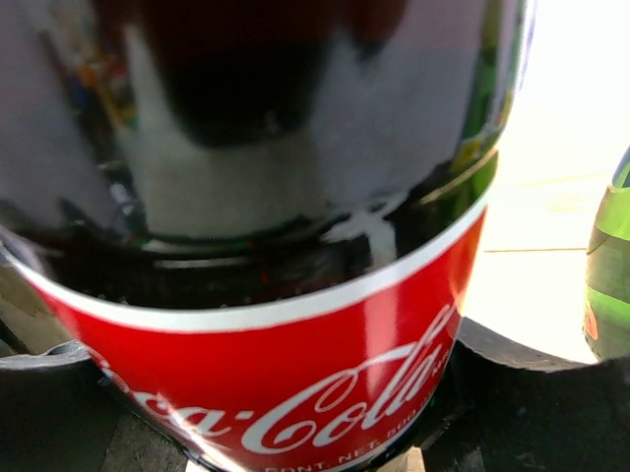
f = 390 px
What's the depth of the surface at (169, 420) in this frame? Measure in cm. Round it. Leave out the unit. 6
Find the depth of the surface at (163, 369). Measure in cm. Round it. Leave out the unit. 5
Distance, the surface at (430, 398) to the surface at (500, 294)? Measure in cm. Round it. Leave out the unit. 17
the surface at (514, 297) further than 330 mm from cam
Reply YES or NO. NO
